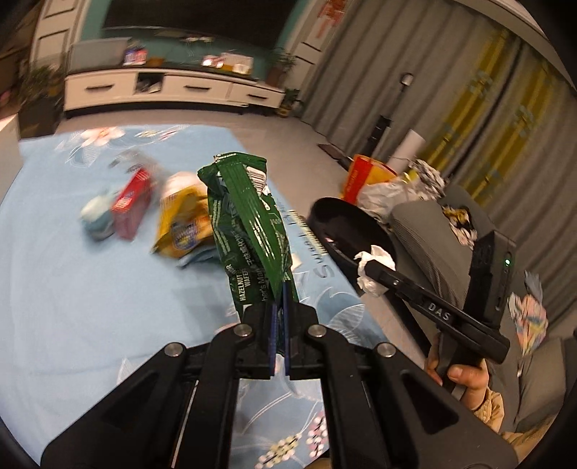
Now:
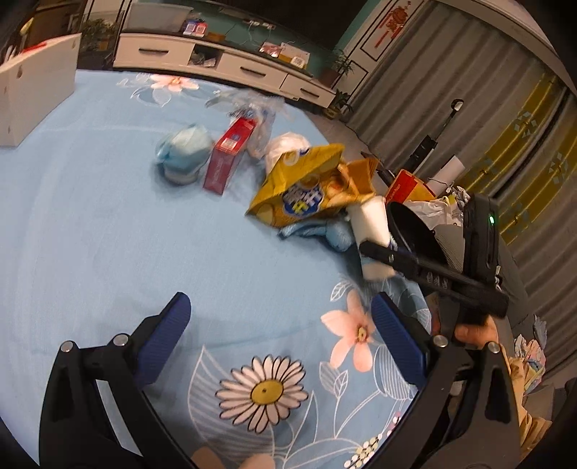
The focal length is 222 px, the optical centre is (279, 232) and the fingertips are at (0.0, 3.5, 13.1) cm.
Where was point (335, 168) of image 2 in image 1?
[198, 205]
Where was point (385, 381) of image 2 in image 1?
[298, 385]
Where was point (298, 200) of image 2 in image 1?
[181, 236]
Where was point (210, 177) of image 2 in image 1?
[119, 229]
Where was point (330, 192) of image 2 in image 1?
[201, 225]
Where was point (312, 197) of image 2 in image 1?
[191, 231]
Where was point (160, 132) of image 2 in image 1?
[88, 194]
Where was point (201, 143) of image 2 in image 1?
[103, 208]
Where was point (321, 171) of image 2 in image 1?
[188, 210]
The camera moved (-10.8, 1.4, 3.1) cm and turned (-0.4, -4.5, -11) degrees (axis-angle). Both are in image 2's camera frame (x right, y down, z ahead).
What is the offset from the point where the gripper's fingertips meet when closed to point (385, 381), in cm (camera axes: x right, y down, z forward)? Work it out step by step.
Match in image 1: (298, 385)
Lens distortion: too large to triangulate
Depth by eye ~ 17.5 cm
Right of the camera ~ 11.3 cm
Down from the camera ~ 15.9 cm
From the fingertips = (right, down, depth) - fingertips = (11.3, 15.9, 17.5) - (0.0, 3.5, 13.1) = (11.3, 12.4, 4.4) cm
Between the fingers? no
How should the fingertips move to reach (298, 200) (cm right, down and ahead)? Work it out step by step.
Match in image 1: (181, 236)
Lens distortion: too large to triangulate
Depth by eye ~ 20.9 cm
Right of the camera = (x - centre x) * depth / focal length = (298 - 279) * 20.9 / 222 = 1.8 cm
Down from the camera = (y - centre y) * depth / focal length = (200 - 232) * 20.9 / 222 = -3.0 cm
From the fingertips = (right, down, depth) - fingertips = (1.8, -3.0, 20.9) - (0.0, 3.5, 13.1) = (1.8, -6.5, 7.8) cm
Between the fingers? no
